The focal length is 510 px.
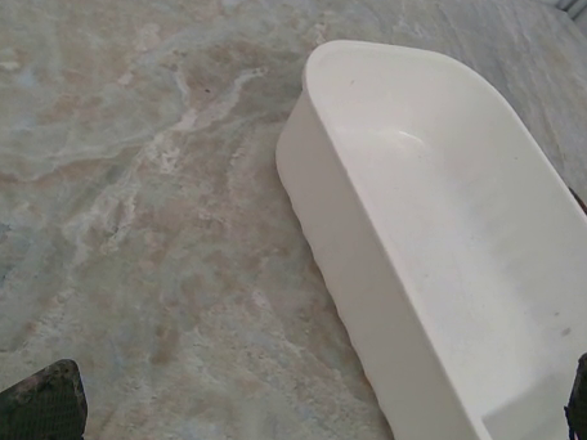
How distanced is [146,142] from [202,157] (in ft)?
0.097

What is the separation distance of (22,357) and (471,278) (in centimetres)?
24.5

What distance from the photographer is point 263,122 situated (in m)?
0.306

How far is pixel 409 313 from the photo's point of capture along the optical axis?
194 millimetres

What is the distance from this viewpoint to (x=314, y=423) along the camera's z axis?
8.68 inches

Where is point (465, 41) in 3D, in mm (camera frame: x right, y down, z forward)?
(177, -183, 505)

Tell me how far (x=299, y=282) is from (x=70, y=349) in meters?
0.109

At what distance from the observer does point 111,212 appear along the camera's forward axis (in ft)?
0.758

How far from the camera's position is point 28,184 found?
0.221m

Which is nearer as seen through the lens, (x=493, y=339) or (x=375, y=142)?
(x=493, y=339)

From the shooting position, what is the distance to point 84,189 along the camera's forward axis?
0.759 feet

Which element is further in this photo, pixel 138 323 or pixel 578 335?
pixel 578 335

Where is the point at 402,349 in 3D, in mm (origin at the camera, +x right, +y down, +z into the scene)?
(44, 52, 203)

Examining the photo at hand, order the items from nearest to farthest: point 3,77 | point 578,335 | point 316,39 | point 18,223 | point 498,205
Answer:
1. point 18,223
2. point 3,77
3. point 578,335
4. point 498,205
5. point 316,39

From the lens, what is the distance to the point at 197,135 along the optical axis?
27.8 centimetres

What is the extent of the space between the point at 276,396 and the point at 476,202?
0.648 ft

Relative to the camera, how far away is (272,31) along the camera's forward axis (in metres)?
0.361

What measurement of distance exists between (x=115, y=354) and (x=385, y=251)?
113 mm

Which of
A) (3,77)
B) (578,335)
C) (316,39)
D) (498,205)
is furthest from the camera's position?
(316,39)

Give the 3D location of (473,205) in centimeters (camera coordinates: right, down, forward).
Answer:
(12.3, -1.0, 33.8)

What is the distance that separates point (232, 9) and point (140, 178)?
0.168 m

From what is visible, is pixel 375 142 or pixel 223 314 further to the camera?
pixel 375 142

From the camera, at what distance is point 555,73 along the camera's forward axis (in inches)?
22.73
